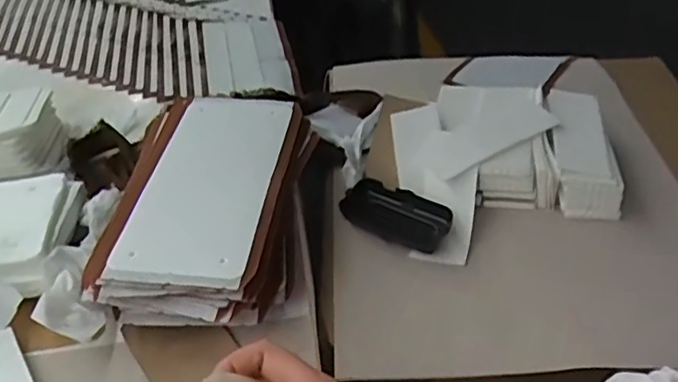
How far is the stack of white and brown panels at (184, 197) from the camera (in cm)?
59.3
